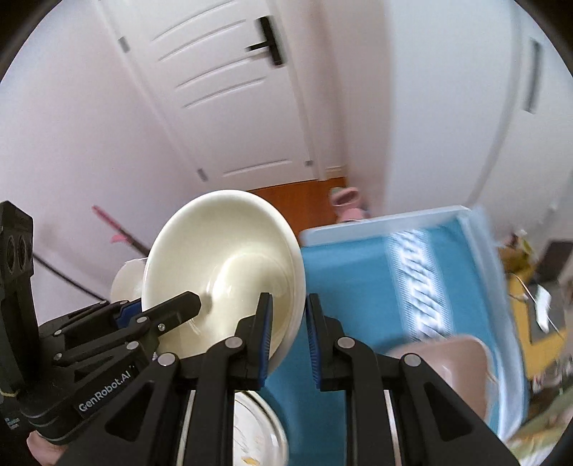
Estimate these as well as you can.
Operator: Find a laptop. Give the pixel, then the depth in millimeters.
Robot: not in this picture
Operator: At what distance from the camera does the point at (402, 169) appear? Roughly is fine.
Robot: 409 mm
Operator: How much distance separates the camera from the point at (385, 81)? Roughly is fine.
Robot: 270 mm
Operator: Depth of the cream bowl near (222, 265) from the viewer? Roughly is fine.
Robot: 163 mm
